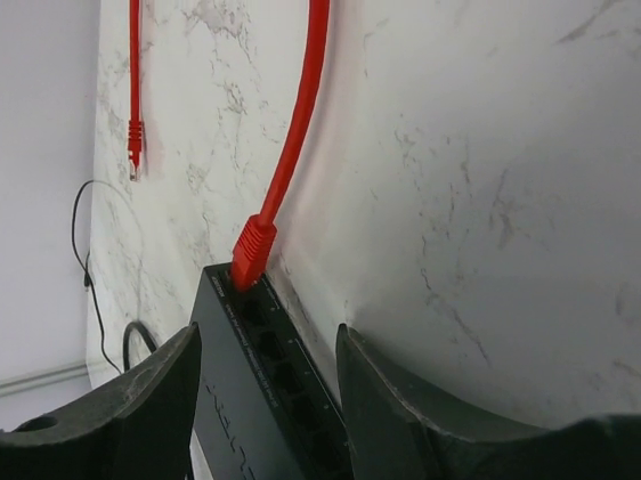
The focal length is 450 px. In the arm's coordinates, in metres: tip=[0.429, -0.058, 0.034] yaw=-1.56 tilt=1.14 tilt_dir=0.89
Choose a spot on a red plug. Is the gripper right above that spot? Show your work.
Red plug: at (252, 254)
Where the gripper would land: (327, 323)
Error right in the image ≈ -0.026 m
Error up in the image ≈ 0.022 m
Image right, in the arm's axes = (cos(yaw), sin(yaw)) = (cos(-1.56), sin(-1.56)) = (0.011, -1.000)
Image up, in the arm's axes = (-sin(yaw), cos(yaw)) = (1.000, 0.011)
Move = error right · image right + error up · image up = -0.026 · (0.011, -1.000) + 0.022 · (1.000, 0.011) = (0.022, 0.026) m
Goal = tip + move = (0.429, -0.058) + (0.022, 0.026) = (0.451, -0.032) m
Distance to move = √(0.022² + 0.026²) = 0.034 m
Lined up (within 0.02 m)? 0.034 ≥ 0.02, so no
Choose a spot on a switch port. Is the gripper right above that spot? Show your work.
Switch port: at (253, 311)
Where the gripper would land: (327, 323)
Error right in the image ≈ -0.031 m
Error up in the image ≈ -0.002 m
Image right, in the arm's axes = (cos(yaw), sin(yaw)) = (cos(-1.56), sin(-1.56)) = (0.011, -1.000)
Image up, in the arm's axes = (-sin(yaw), cos(yaw)) = (1.000, 0.011)
Move = error right · image right + error up · image up = -0.031 · (0.011, -1.000) + (-0.002) · (1.000, 0.011) = (-0.002, 0.031) m
Goal = tip + move = (0.429, -0.058) + (-0.002, 0.031) = (0.427, -0.027) m
Distance to move = √((-0.002)² + 0.031²) = 0.031 m
Lined up (within 0.02 m)? 0.031 ≥ 0.02, so no
